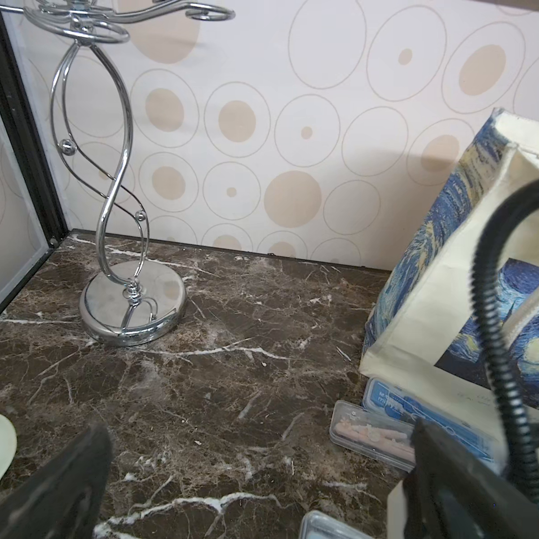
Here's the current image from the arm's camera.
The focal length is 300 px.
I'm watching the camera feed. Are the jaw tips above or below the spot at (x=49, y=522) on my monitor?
above
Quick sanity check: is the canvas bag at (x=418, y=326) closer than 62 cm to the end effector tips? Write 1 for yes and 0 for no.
1
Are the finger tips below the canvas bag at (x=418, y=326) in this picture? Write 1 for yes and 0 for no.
1
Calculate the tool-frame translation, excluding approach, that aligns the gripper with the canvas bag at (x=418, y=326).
right by 17.5 cm / down by 11.8 cm
